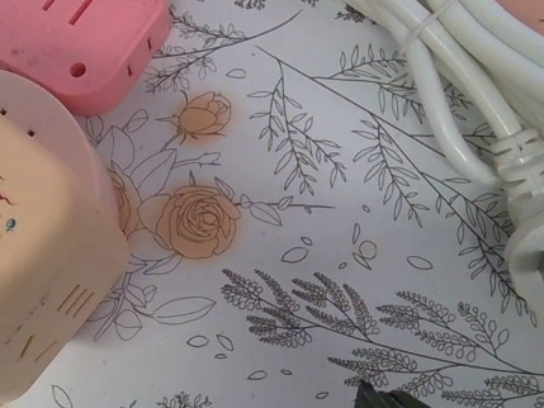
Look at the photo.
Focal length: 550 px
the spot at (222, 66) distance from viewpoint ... 204 mm
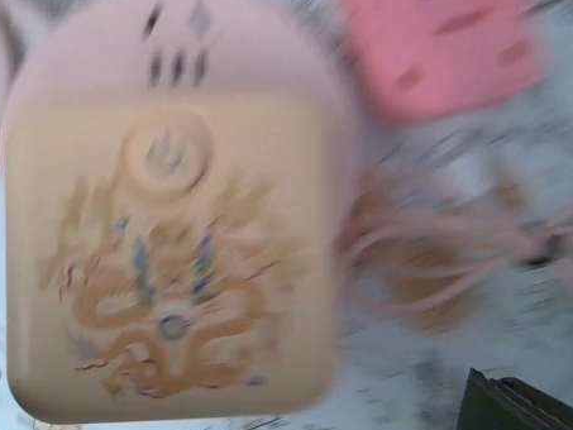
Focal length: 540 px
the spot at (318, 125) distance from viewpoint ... 94 mm
